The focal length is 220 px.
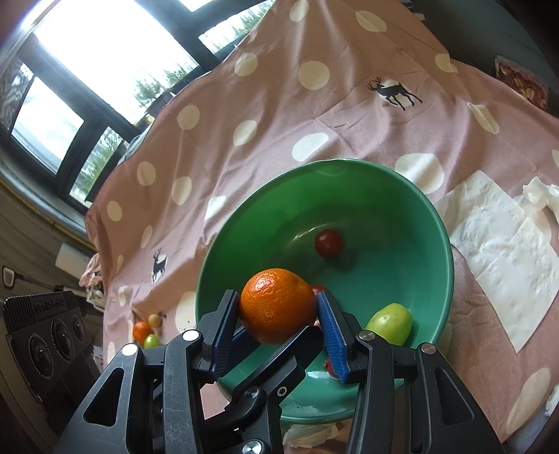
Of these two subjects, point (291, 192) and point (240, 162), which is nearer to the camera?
point (291, 192)

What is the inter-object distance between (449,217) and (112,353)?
0.728 meters

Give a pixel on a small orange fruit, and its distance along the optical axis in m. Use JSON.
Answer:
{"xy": [142, 331], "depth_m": 0.313}

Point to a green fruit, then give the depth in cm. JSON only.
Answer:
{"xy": [390, 323], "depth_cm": 13.1}

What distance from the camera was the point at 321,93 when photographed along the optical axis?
0.348 metres

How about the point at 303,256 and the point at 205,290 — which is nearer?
the point at 205,290

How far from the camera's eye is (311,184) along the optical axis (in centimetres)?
20.5

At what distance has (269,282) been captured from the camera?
10.9cm

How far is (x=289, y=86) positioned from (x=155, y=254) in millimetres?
487

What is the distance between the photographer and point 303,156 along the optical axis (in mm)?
320

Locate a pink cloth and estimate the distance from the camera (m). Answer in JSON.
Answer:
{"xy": [280, 105], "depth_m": 0.394}

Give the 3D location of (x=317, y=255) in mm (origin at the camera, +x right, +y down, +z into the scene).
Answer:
(41, 17, 225)

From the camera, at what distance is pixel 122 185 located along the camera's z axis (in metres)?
0.513

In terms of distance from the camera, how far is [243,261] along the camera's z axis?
0.750 feet

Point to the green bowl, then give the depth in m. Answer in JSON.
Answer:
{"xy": [437, 224], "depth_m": 0.103}

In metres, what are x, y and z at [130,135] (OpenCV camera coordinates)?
(-0.820, -0.581, 0.884)

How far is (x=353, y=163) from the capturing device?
6.43 inches

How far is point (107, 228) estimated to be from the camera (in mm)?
568

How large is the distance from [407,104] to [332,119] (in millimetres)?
142

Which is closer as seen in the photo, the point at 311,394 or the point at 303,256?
the point at 311,394

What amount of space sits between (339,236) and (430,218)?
0.344 feet
